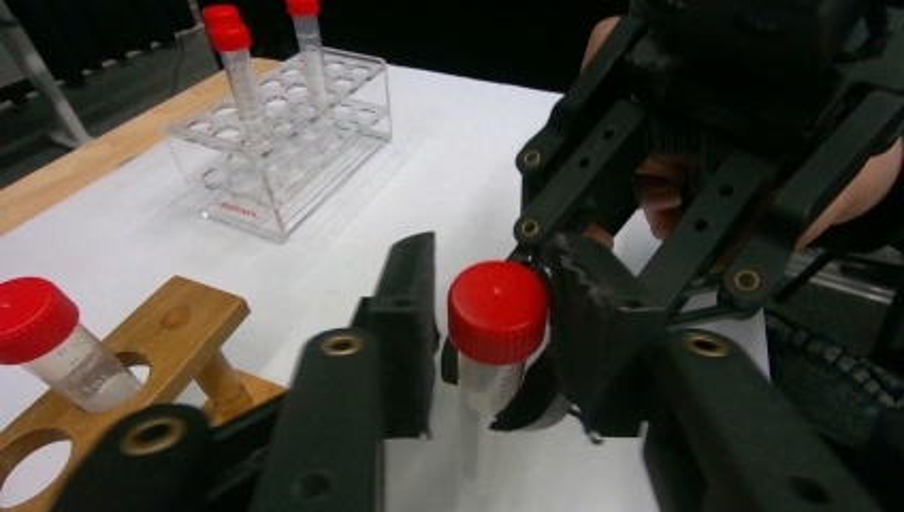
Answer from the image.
<question>Looking at the picture, what's the actual width of the red cap?
A: 0.02 m
B: 0.04 m</question>
<answer>A</answer>
<question>What's the depth of the red cap in this frame?
A: 0.05 m
B: 0.10 m
C: 0.03 m
D: 0.18 m</question>
<answer>B</answer>
